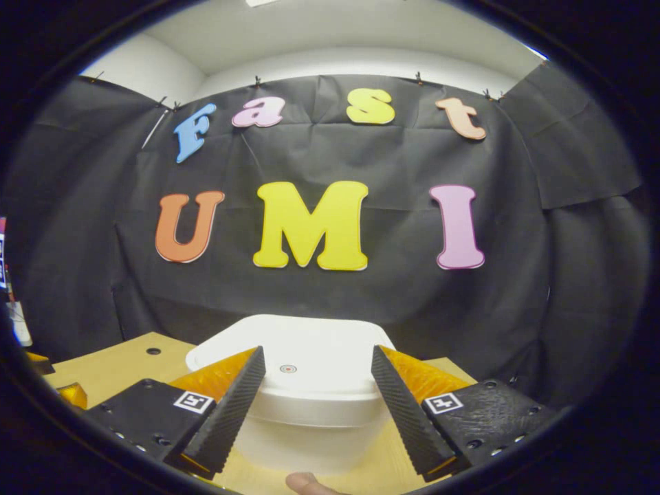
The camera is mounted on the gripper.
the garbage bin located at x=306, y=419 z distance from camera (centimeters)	12.3
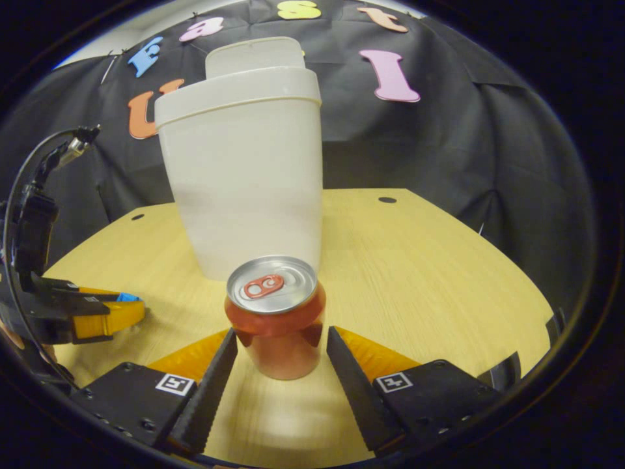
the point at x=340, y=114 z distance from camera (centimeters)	58.4
